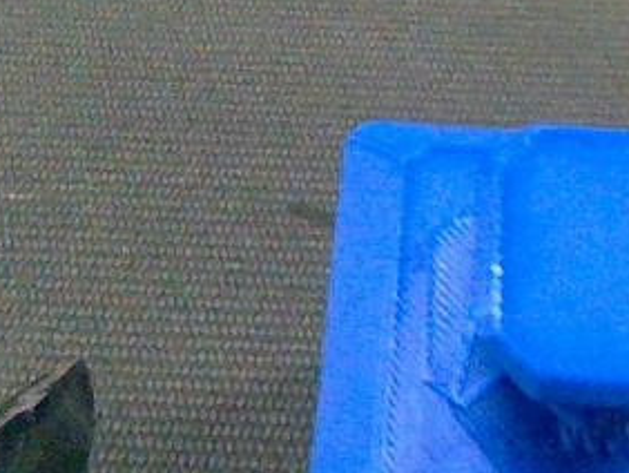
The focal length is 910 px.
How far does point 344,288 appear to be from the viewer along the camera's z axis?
0.084 metres

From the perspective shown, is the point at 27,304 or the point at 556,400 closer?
the point at 556,400

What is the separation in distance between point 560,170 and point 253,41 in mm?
133

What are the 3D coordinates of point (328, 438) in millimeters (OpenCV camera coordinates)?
(1, 17, 78)

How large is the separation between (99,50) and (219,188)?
0.045m

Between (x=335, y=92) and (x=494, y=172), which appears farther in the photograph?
(x=335, y=92)

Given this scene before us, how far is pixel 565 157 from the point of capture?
0.071 m

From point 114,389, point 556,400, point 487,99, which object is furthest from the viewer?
point 487,99

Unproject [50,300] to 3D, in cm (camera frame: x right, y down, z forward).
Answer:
(-4.6, 1.1, 16.3)

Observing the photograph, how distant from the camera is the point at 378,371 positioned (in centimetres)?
7.6

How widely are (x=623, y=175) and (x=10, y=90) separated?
14.9 centimetres

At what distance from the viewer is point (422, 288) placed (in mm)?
81

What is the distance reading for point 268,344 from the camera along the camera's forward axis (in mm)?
156

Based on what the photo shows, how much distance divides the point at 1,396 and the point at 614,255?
4.66 inches

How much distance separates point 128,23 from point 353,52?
0.162ft

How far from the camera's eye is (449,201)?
84mm

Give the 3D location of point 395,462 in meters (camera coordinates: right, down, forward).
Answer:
(0.007, 0.018, 0.072)

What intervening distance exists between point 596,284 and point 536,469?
16mm

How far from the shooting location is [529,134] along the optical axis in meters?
0.073

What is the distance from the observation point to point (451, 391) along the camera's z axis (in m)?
0.073

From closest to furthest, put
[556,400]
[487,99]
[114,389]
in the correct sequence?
[556,400], [114,389], [487,99]

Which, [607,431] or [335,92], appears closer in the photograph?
[607,431]

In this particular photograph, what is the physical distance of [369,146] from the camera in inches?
3.65
